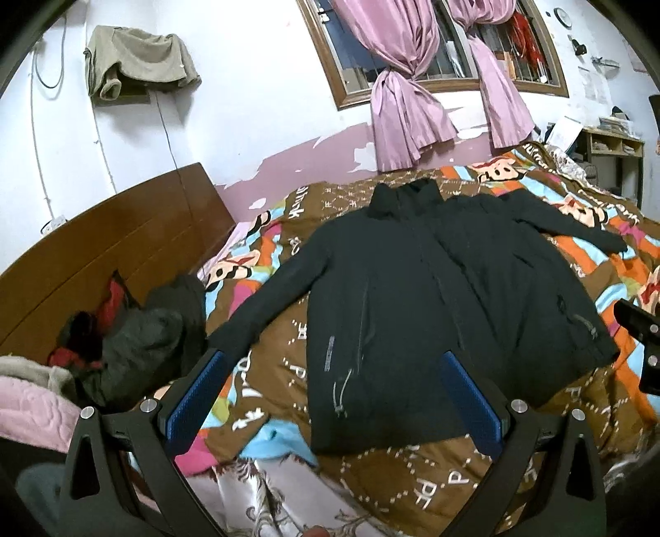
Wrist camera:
### From the camera, how far is pixel [184, 155]?
(a) 1169 millimeters (b) 369 millimeters (c) 2082 millimeters (d) 657 millimeters
a

### How far into the scene is pixel [372, 76], counting from the camera?
(a) 2359 millimeters (b) 1085 millimeters
b

### What distance separates pixel [120, 248] from the camera?
(a) 639 millimeters (b) 393 millimeters (c) 1040 millimeters
a

### How far does pixel [404, 350] lie from the point of view of this shot?
(a) 307 millimeters (b) 1371 millimeters (c) 648 millimeters
a

### Estimate the distance between the camera and pixel [361, 315].
(a) 231 millimeters (b) 364 millimeters
b

### How far back from the lens is pixel [341, 342]?
(a) 334 millimeters (b) 101 millimeters (c) 183 millimeters (d) 608 millimeters
a

### Work out how far pixel [184, 155] is from pixel [326, 94].
(a) 878 millimeters (b) 8416 millimeters (c) 1865 millimeters (d) 3962 millimeters
a

